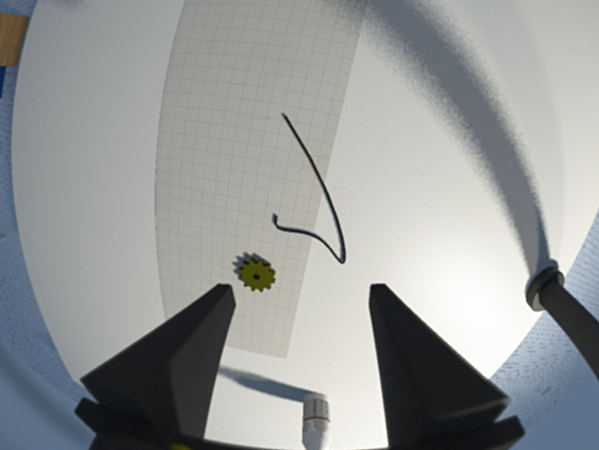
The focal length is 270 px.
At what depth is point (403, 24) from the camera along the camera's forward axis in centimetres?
22.6

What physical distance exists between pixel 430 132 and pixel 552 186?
0.234m

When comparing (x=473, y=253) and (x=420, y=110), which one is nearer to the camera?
(x=420, y=110)

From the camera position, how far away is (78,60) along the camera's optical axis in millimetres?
254

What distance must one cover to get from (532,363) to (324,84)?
289.9 centimetres

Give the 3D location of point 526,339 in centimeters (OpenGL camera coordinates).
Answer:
(178.4, -93.4, -145.7)

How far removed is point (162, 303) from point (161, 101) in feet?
1.004

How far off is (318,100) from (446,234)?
9.09 inches

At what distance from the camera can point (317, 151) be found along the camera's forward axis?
28.9 centimetres

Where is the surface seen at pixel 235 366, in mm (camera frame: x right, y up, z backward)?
(-121, -257, -437)

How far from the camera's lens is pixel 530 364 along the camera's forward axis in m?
1.589

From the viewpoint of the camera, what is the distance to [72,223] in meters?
0.354

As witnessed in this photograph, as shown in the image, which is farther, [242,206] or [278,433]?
[278,433]

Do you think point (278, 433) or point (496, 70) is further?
point (278, 433)

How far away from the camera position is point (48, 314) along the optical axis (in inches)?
18.49

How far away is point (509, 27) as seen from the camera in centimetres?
20.1

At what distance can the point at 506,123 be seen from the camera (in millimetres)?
252

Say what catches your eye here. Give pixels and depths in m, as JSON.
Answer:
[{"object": "bottle", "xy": [316, 422], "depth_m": 0.389}, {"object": "gear", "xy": [259, 270], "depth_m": 0.342}]
